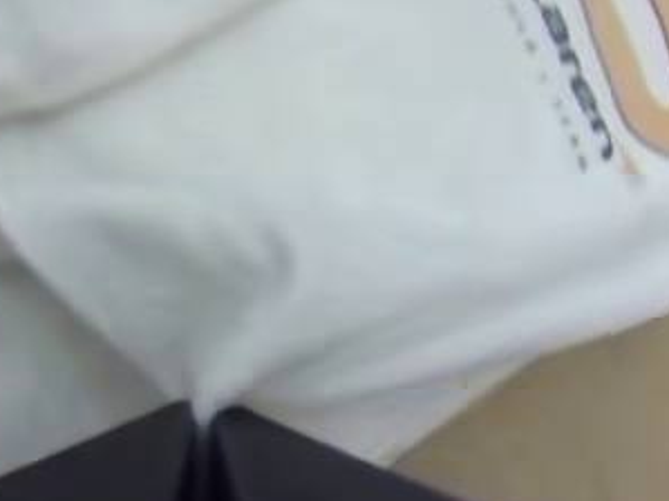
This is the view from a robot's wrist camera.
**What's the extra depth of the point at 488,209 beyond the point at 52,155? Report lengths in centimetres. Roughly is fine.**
5

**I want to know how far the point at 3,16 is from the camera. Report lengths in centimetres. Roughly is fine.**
12

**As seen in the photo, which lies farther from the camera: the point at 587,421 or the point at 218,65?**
point at 587,421

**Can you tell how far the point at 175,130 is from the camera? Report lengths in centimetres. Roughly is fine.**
14

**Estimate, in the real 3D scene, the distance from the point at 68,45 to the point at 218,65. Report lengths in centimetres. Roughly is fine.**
3

